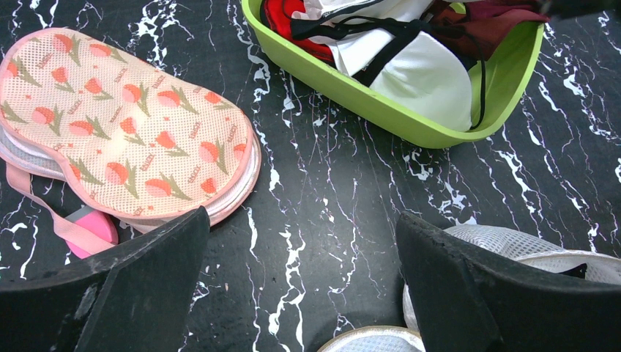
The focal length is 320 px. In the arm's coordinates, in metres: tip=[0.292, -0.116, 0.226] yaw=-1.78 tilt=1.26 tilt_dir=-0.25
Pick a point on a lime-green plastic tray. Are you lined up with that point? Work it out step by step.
Lime-green plastic tray: at (510, 66)
Going straight down, the gripper lands at: (284, 269)
Offset right in the image ≈ 0.294 m
Offset up in the image ≈ 0.261 m
Image right, in the arm's axes = (cos(yaw), sin(yaw)) = (cos(-1.78), sin(-1.78)) = (-0.208, -0.978)
Image up, in the arm's axes = (-sin(yaw), cos(yaw)) = (0.978, -0.208)
Move = offset right × image right + offset up × image up = 0.294 × (-0.208, -0.978) + 0.261 × (0.978, -0.208) = (0.194, -0.342) m
Target = tip + move = (0.292, -0.116) + (0.194, -0.342) = (0.486, -0.458) m
Distance to move = √(0.194² + (-0.342)²) = 0.393 m
Lined up (within 0.02 m)? 0.393 ≥ 0.02, so no
